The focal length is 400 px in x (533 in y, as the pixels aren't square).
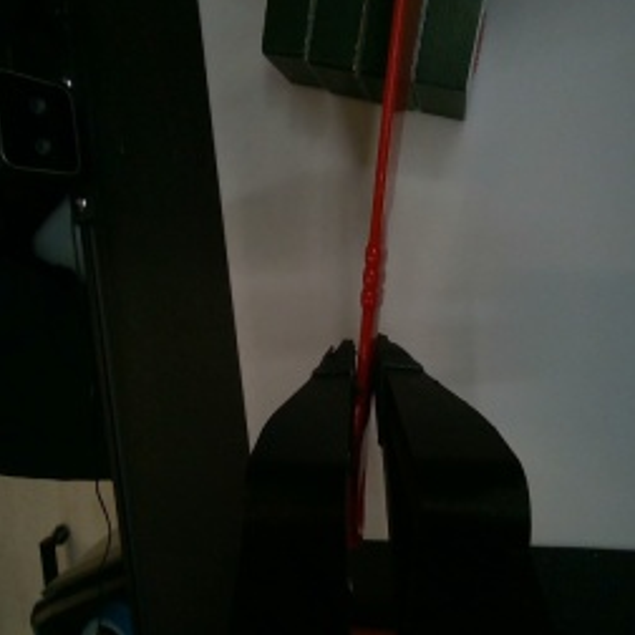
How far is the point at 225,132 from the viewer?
0.214m

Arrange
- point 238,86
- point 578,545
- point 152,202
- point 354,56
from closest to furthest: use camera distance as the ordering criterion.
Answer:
point 354,56 < point 578,545 < point 238,86 < point 152,202

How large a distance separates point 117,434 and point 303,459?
0.231m

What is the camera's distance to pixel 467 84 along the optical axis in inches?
5.50

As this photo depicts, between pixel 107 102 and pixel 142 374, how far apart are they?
127mm

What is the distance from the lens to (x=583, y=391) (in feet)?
0.561

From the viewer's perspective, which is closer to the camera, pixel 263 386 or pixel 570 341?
pixel 570 341

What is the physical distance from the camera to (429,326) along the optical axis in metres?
0.189

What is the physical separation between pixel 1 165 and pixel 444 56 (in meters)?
0.237

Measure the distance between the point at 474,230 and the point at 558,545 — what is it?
4.56 inches

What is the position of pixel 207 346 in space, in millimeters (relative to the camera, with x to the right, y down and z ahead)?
(-64, 13, 231)

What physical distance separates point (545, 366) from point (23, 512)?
1.618 meters

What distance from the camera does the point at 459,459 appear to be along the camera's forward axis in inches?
2.89

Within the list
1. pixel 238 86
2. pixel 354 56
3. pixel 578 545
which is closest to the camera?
pixel 354 56

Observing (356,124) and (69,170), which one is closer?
(356,124)

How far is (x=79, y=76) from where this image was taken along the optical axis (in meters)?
0.243

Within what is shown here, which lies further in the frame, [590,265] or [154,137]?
[154,137]

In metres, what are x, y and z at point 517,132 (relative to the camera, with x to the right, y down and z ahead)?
(0.087, -0.060, 0.169)

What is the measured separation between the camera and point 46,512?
1.260 meters

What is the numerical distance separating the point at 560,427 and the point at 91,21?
0.306 metres

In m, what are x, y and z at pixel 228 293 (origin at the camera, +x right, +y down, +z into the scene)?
(-0.051, -0.010, 0.223)

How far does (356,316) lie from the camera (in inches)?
7.90

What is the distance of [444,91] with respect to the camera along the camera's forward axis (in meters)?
0.146
